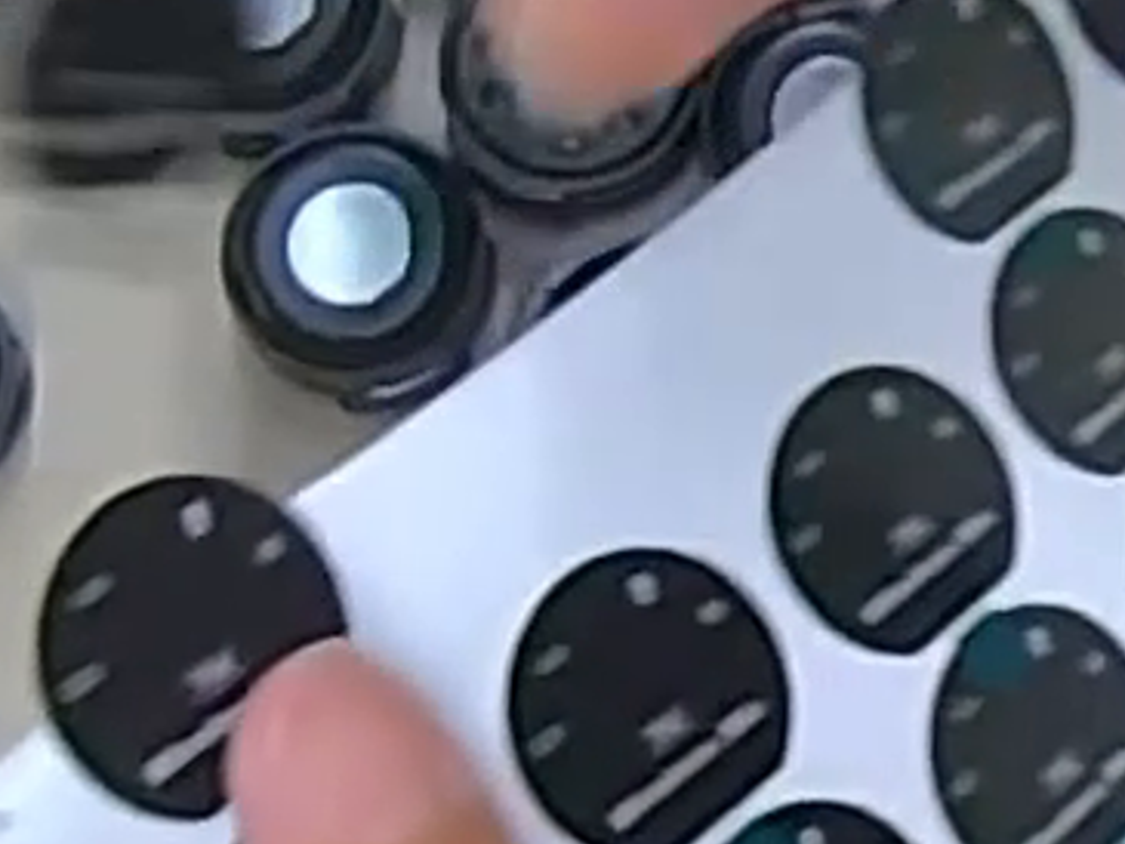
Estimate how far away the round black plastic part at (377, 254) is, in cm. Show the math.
Opposite edges: (360, 130), (360, 414)
Actual size ≈ 3.2 cm
Size in pixels = 414 - 130 = 284 px
Focal length ≈ 2320 px
Depth = focal length · actual size / size in pixels = 2320 · 3.2 / 284 = 26.1 cm
